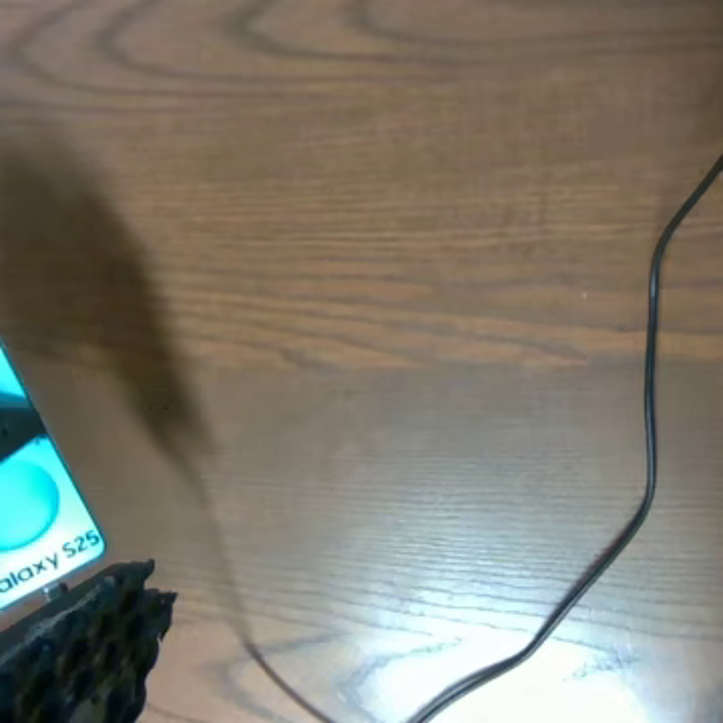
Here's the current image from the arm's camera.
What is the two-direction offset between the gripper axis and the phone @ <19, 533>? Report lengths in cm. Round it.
24 centimeters to the left; 17 centimeters down

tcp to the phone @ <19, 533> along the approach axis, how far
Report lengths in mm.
214 millimeters

